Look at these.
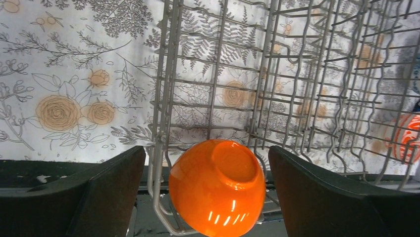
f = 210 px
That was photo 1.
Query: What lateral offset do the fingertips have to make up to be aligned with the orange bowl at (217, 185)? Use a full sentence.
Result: The arm's lateral step to align the jaws with the orange bowl at (217, 185) is 0.9 centimeters to the right.
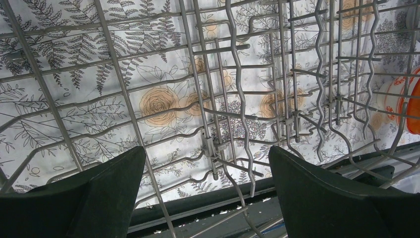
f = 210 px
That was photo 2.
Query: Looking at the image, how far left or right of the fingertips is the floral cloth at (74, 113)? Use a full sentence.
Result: To line the gripper up with the floral cloth at (74, 113), it needs to move 11.8 centimeters to the left.
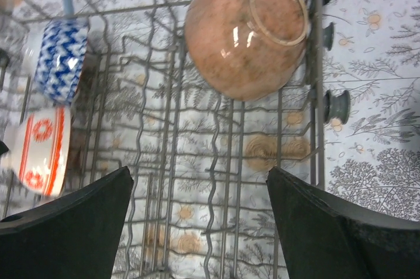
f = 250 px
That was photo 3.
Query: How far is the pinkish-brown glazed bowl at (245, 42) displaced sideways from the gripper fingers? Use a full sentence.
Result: The horizontal offset in the image from the tool tip to the pinkish-brown glazed bowl at (245, 42) is 3.9 centimeters to the right.
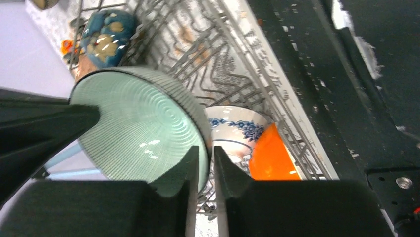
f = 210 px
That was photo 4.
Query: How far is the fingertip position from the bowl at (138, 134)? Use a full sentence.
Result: The distance from the fingertips to the bowl at (138, 134) is 7.4 centimeters.
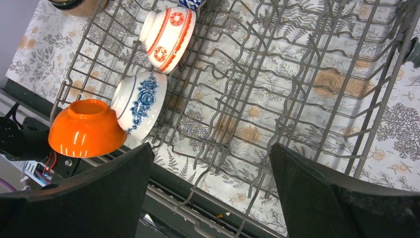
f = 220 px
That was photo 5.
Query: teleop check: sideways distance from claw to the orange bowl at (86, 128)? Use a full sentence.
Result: The horizontal offset in the image from the tool tip to the orange bowl at (86, 128) is 18.6 centimeters to the left.
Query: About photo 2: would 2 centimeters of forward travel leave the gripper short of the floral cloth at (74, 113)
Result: yep
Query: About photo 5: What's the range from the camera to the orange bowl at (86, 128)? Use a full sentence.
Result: The depth at the orange bowl at (86, 128) is 31.7 centimeters.
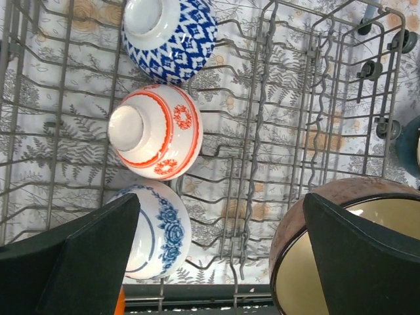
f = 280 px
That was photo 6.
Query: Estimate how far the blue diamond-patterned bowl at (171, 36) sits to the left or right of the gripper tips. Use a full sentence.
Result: I need to move sideways to line up with the blue diamond-patterned bowl at (171, 36), and the move is 5.4 centimeters to the left.
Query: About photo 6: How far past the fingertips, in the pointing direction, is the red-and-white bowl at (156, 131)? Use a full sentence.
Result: Ignoring sideways offset, the red-and-white bowl at (156, 131) is ahead of the fingertips along the tool axis by 12.3 centimeters.
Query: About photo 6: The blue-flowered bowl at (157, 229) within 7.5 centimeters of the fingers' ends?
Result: nope
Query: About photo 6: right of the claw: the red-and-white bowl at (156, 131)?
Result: nope
